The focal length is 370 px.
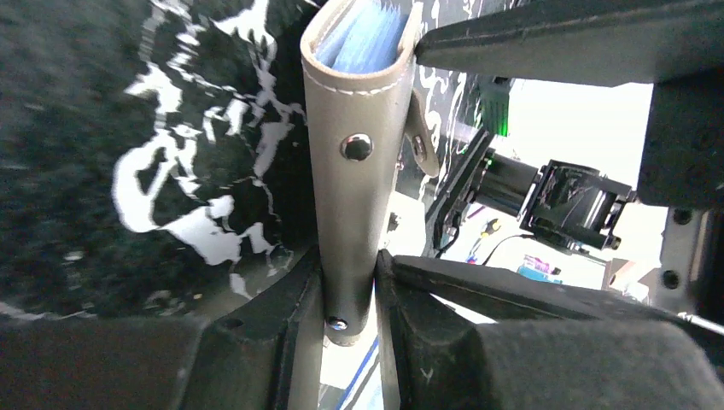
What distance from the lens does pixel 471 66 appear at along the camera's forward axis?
10.1 centimetres

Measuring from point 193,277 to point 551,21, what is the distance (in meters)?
0.108

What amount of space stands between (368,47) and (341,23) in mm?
11

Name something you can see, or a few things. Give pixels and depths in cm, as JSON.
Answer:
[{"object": "card holder", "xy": [350, 196], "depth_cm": 9.3}, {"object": "credit cards", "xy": [363, 38], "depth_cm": 8.6}]

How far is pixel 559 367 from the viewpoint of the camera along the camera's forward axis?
0.102ft

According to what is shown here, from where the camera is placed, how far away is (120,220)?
7.7 centimetres

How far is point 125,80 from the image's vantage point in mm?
67

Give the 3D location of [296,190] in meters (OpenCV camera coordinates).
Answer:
(-0.021, -0.006, 0.130)

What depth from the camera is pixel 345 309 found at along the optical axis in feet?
0.421

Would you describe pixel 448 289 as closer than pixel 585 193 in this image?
Yes

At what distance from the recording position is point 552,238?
1.222 ft

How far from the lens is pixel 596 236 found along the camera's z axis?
346mm

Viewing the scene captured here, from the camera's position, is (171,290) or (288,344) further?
(171,290)

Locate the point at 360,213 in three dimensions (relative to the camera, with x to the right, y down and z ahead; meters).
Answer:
(0.001, 0.001, 0.098)

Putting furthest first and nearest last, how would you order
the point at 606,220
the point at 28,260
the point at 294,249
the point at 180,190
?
1. the point at 606,220
2. the point at 294,249
3. the point at 180,190
4. the point at 28,260

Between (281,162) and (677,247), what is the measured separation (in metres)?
0.128

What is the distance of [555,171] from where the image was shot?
379mm

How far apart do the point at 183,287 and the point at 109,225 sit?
3.1 centimetres
